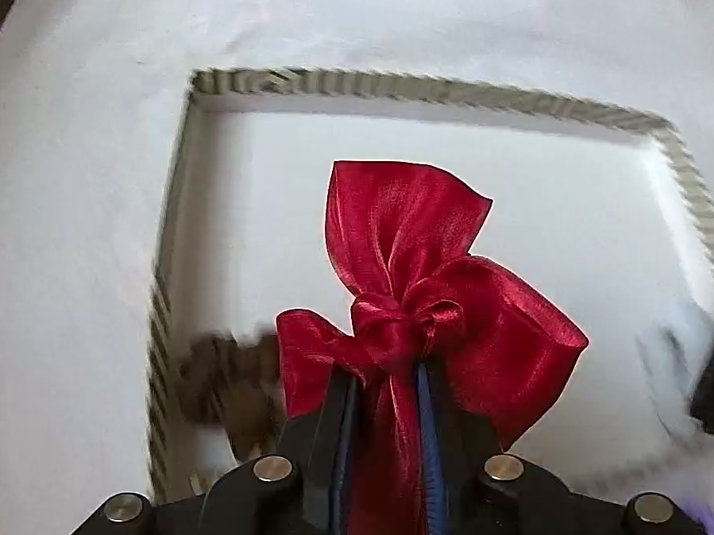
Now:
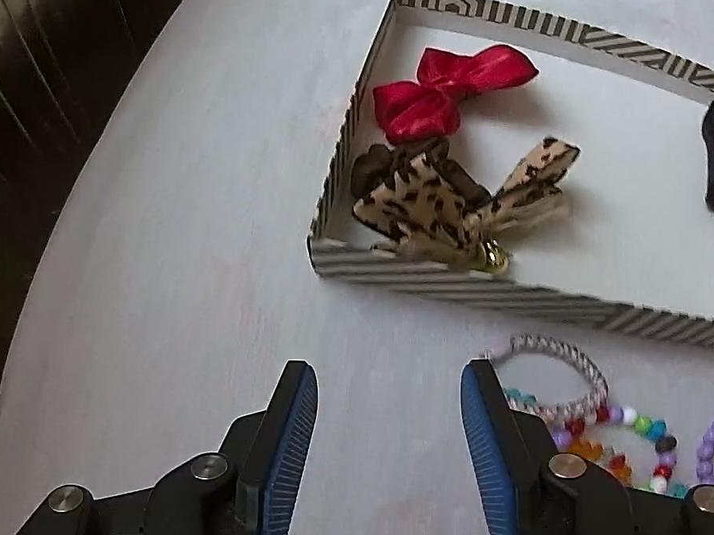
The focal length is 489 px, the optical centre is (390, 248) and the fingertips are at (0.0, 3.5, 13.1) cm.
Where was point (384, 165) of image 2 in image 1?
[214, 366]
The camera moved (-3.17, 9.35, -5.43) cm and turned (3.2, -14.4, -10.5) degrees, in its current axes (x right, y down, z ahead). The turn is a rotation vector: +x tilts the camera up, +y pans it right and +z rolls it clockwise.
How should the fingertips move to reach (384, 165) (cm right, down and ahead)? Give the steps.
Same point in image 1: (214, 366)
Lens distortion: large, but it mostly cancels out here
Without the rotation = (214, 366) rotated by (-3.2, 14.4, 10.5) degrees = (322, 365)
Disparity in y = 365 − 165 = 200 px
Pixels from centre = 365 − 248 = 117 px
Depth = (focal length × move down − pixels from centre × move ahead) ÷ disparity = (489 × 9.35 − 117 × (-5.43)) ÷ 200 = (4572.15 − (-635.31)) ÷ 200 = 5207.46 ÷ 200 = 26.0 cm
Right of the camera = (x − centre x) × depth ÷ focal length = (384 − 390) × 26.0 ÷ 489 = -0.3 cm
Down from the camera = (y − centre y) × depth ÷ focal length = (165 − 248) × 26.0 ÷ 489 = -4.4 cm
From the fingertips = (right, down, depth) − fingertips = (-0.3, -4.4, 26.0) − (0.0, 3.5, 13.1) = (-0.3, -7.9, 12.9) cm
Would closing now pinch that exact spot? no
